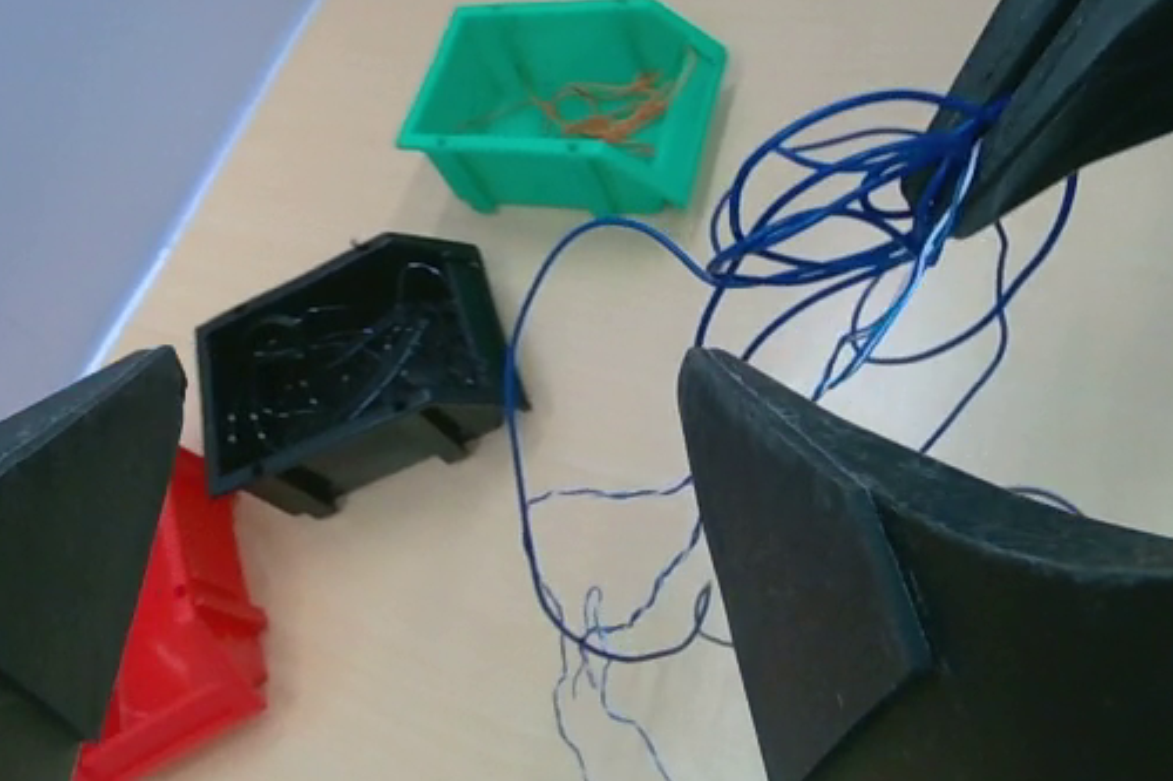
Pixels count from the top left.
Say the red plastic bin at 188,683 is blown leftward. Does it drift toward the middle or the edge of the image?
the edge
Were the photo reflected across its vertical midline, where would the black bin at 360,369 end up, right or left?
right
